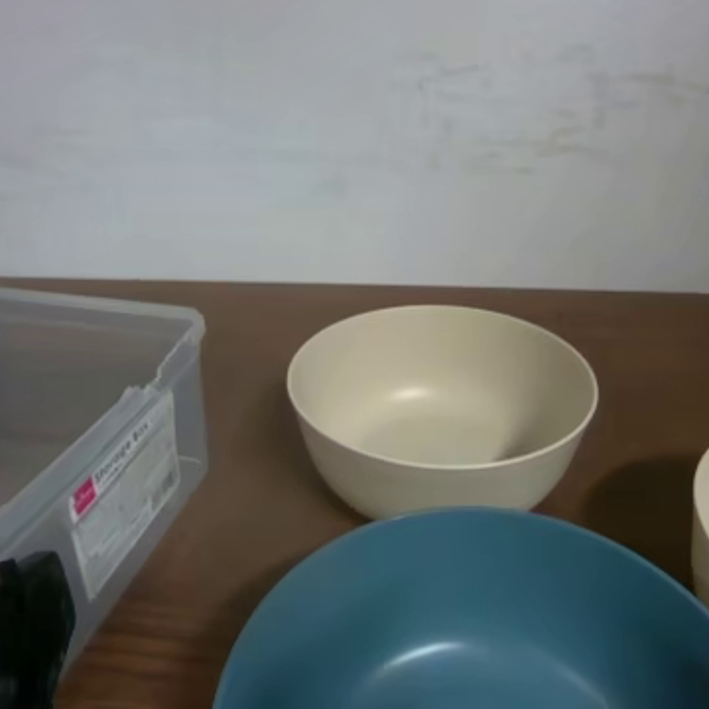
In the gripper frame, the vertical correction needed to align with the blue bowl located at x=473, y=611 is fourteen centimetres down.
In this image, the blue bowl located at x=473, y=611 sits on the gripper's right.
The fingertips would draw level with the blue bowl located at x=473, y=611 after a forward move of twelve centimetres.
